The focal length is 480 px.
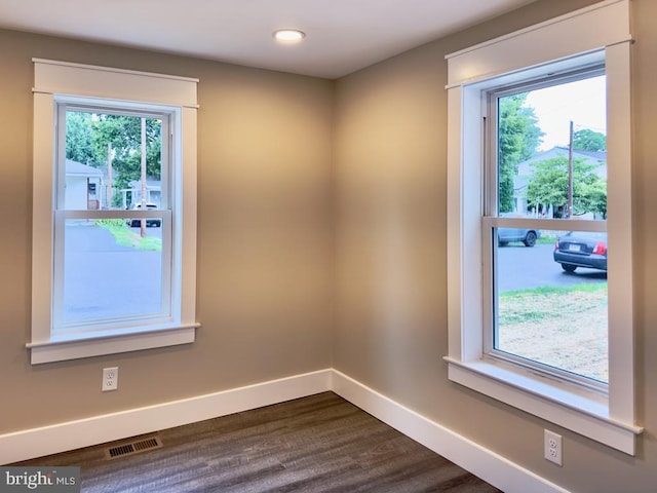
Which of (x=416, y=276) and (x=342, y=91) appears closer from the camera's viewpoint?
(x=416, y=276)

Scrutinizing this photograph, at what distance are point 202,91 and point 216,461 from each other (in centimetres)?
214

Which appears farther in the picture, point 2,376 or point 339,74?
point 339,74

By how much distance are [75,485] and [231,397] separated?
1.04m

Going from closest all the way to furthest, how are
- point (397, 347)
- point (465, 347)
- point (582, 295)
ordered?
point (582, 295) < point (465, 347) < point (397, 347)

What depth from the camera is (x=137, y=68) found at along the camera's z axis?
108 inches

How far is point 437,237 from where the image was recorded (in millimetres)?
2609

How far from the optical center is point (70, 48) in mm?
2568

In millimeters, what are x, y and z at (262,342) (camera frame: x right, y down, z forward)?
(-449, 651, 3229)

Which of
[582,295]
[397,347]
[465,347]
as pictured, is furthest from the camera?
[397,347]

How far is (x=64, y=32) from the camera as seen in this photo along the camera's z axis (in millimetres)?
2471

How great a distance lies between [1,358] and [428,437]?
91.2 inches

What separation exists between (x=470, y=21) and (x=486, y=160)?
2.23ft

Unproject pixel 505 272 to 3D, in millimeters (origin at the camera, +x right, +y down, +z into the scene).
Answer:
(899, 133, 2418)

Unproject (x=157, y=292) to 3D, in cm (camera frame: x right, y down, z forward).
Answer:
(-108, 29, 300)

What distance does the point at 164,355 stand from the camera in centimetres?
290

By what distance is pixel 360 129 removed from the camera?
317 cm

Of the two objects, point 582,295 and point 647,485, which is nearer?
point 647,485

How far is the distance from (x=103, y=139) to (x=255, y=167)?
0.91 m

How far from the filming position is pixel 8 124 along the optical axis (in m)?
2.44

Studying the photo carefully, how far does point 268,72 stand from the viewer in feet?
10.4

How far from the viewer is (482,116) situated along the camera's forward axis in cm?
246

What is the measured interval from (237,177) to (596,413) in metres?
2.32
